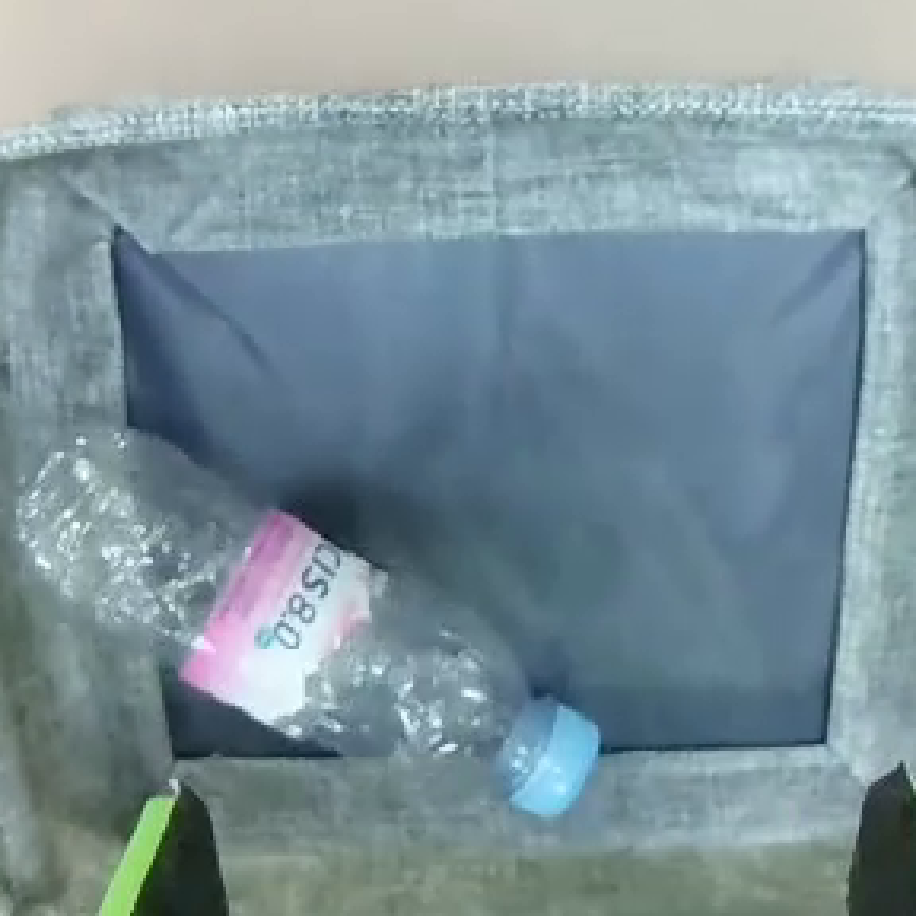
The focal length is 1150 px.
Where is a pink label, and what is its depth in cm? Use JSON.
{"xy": [291, 605], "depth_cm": 28.4}
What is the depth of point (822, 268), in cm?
29.8
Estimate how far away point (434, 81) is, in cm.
29.6
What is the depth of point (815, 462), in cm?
31.4
